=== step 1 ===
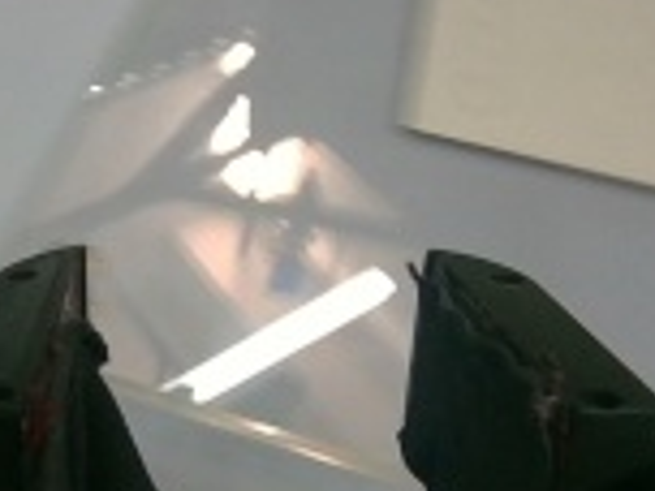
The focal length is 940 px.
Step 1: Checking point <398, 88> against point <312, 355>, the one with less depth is point <312, 355>.
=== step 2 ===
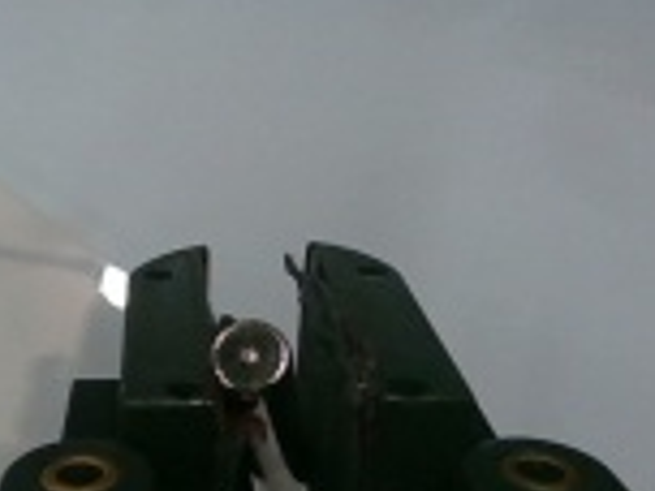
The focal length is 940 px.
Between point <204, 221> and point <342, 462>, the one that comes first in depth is point <342, 462>.
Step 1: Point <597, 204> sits 20.2 cm from the camera.
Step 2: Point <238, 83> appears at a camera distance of 19.4 cm.
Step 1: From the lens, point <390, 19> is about 22.8 cm away.
